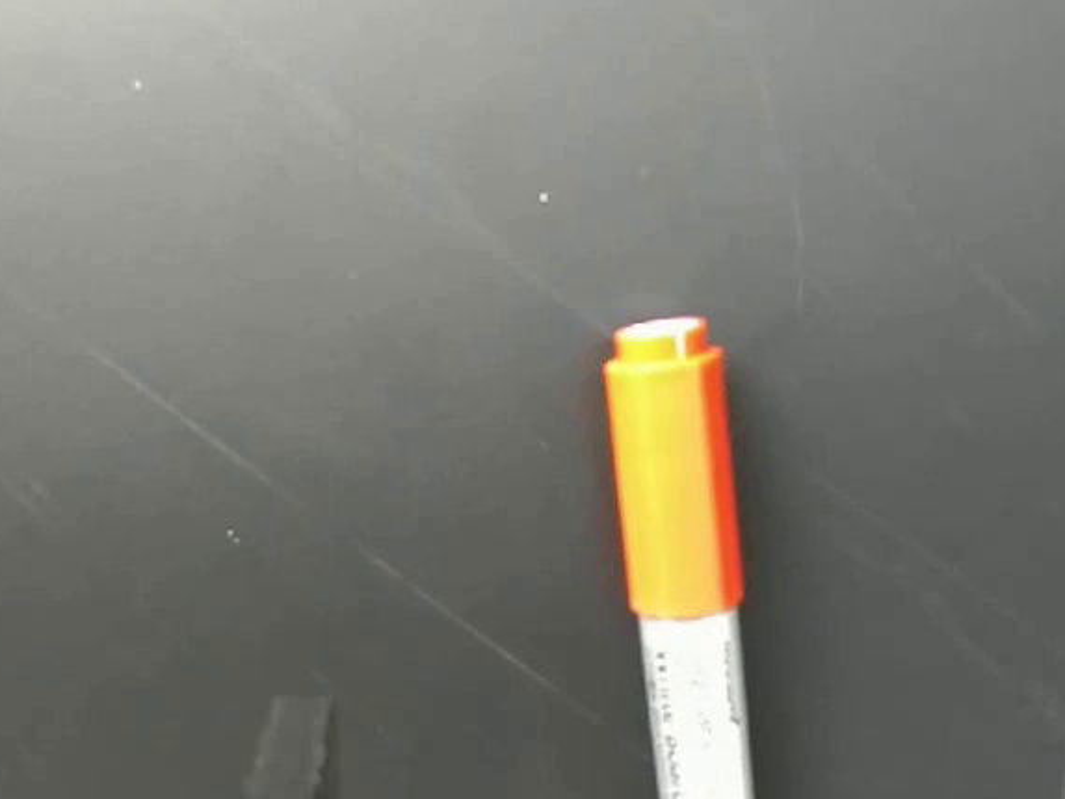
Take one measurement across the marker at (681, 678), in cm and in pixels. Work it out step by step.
Physical size ≈ 1.6 cm
Edge pixels: (646, 681), (741, 673)
Size in the image = √((741 − 646)² + (681 − 673)²) = 95 px
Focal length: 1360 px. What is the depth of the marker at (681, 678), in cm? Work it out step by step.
Depth = focal length × physical size / size in the image = 1360 × 1.6 / 95 = 22.9 cm
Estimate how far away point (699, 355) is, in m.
0.22
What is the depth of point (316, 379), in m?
0.24
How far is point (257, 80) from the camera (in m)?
0.23
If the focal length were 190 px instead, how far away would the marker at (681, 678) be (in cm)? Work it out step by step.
Depth = focal length × physical size / size in the image = 190 × 1.6 / 95 = 3.2 cm
